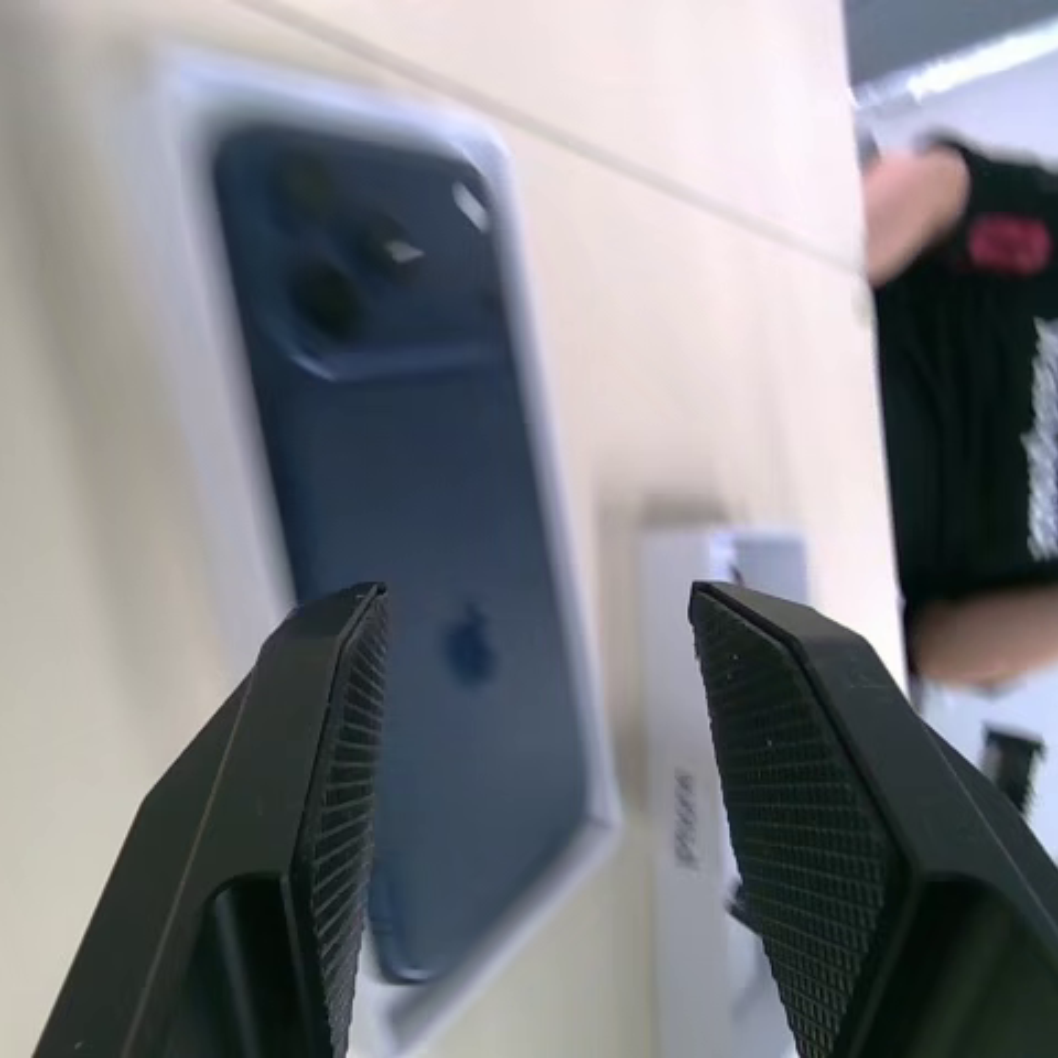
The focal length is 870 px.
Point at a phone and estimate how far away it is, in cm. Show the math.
Pixel: (371, 292)
Edge pixels: (346, 138), (497, 924)
Size in the image = √((497 − 346)² + (924 − 138)²) = 800 px
Actual size ≈ 16.8 cm
Depth = focal length × actual size / size in the image = 870 × 16.8 / 800 = 18.3 cm
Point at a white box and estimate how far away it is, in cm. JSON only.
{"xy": [402, 1023], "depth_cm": 16.3}
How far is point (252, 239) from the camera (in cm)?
15.0
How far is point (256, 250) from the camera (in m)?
0.150
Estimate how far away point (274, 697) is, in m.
0.073
